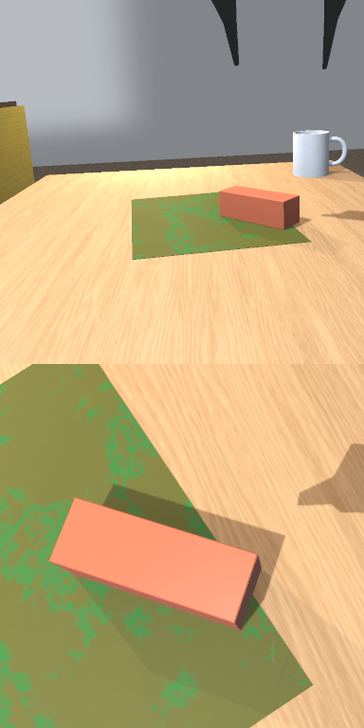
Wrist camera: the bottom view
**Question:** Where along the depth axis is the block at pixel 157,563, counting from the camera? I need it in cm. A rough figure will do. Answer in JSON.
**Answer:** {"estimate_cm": 34}

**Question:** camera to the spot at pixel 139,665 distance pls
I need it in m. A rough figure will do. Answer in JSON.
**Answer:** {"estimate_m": 0.37}

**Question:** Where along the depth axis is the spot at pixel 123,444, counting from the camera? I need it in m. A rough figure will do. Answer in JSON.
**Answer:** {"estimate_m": 0.41}

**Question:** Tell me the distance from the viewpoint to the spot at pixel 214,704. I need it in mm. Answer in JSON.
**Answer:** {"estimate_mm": 357}

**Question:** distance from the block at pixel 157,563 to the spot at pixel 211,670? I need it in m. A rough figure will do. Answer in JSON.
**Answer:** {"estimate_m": 0.08}

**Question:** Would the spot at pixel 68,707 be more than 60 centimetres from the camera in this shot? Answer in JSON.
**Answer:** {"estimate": false}

